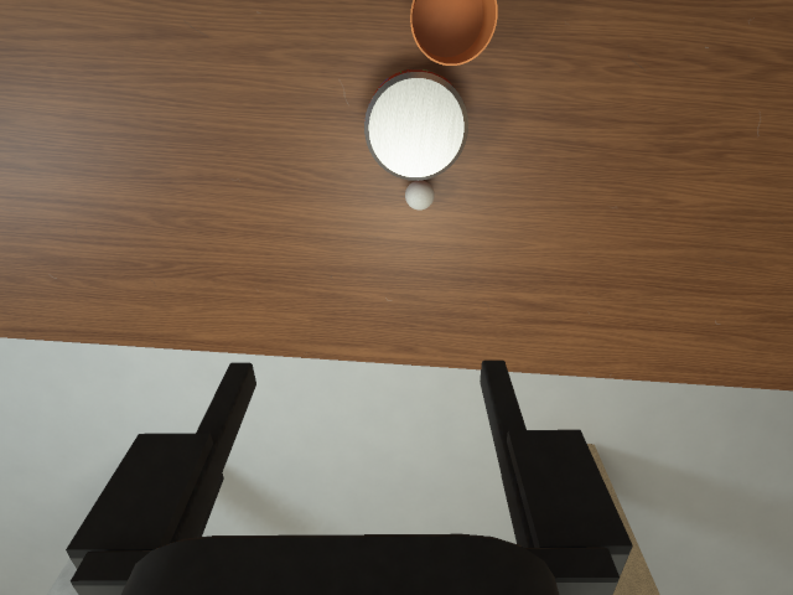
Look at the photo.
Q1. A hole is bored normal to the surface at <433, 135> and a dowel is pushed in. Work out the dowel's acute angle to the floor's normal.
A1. 0 degrees

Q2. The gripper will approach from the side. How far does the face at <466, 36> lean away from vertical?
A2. 89 degrees

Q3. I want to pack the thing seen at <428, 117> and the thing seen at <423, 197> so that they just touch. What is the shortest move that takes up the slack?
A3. 0.5 cm

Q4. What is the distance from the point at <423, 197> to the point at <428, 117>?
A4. 7.0 cm

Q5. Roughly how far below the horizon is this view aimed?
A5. 59 degrees

